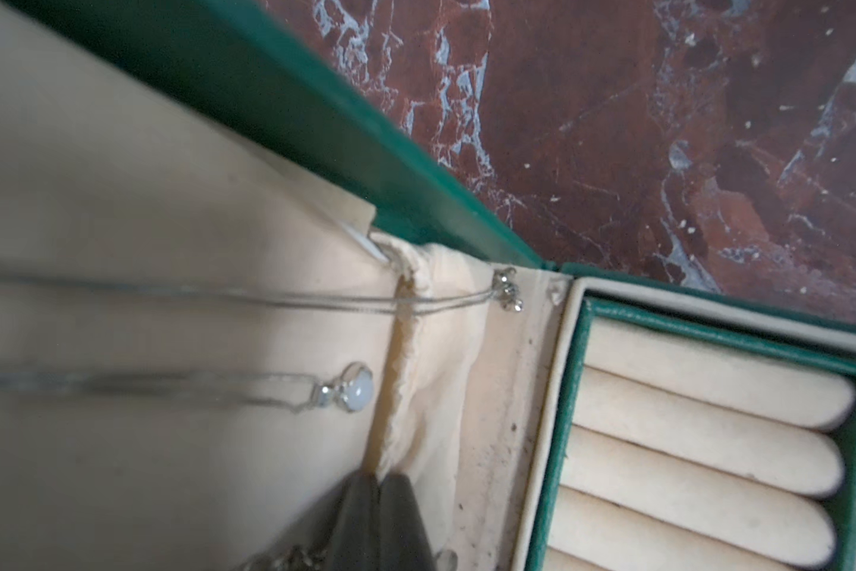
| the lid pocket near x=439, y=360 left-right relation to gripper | right |
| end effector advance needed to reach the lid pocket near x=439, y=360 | 19mm |
